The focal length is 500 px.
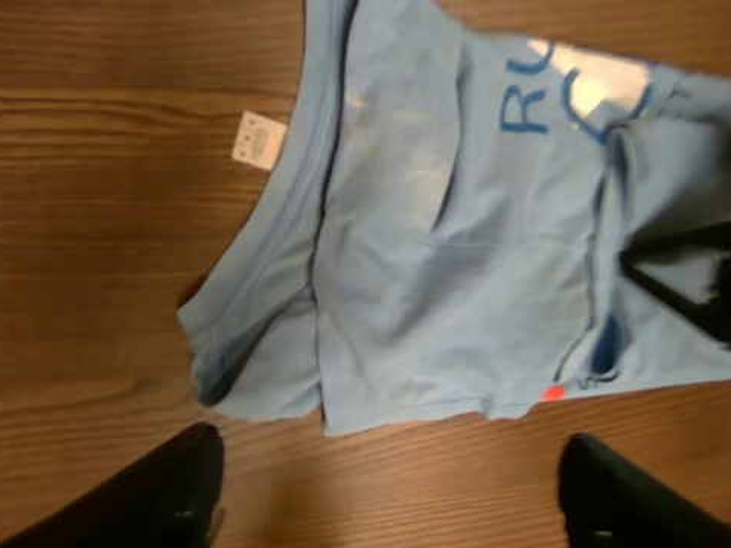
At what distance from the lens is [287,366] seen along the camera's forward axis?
289 millimetres

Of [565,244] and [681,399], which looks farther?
[681,399]

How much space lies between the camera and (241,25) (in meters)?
0.254

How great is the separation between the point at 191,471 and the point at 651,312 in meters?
0.348

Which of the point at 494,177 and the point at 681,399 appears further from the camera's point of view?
the point at 681,399

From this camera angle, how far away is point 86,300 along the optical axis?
28.5 cm

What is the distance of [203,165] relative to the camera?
27.2 cm

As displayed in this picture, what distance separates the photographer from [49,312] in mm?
285

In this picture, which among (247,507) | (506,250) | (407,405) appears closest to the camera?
(506,250)

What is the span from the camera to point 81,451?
0.313 metres

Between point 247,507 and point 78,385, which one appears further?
point 247,507

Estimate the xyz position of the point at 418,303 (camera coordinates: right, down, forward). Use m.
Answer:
(0.031, 0.017, 0.284)

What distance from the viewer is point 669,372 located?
361 mm

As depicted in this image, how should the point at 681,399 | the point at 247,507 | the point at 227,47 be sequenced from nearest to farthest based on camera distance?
the point at 227,47, the point at 247,507, the point at 681,399

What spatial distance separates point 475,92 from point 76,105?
204 millimetres

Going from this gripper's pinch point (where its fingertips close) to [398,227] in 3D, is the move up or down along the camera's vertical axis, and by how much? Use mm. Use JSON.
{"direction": "up", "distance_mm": 60}

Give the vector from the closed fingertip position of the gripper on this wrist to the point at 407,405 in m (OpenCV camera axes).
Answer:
(0.022, 0.050, 0.219)

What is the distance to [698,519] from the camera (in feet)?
0.192

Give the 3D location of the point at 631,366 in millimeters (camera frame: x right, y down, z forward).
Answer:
(196, 68, 352)

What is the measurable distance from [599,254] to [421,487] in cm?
20.8

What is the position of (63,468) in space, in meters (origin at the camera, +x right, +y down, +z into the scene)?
(-0.187, 0.120, 0.315)

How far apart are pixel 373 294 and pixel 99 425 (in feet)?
0.615

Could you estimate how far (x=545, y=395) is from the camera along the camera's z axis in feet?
1.121

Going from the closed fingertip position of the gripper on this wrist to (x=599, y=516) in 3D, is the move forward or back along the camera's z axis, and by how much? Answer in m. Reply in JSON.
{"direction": "back", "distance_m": 0.019}

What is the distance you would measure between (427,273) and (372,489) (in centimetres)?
17.2

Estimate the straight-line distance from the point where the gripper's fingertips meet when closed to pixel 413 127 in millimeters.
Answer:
194
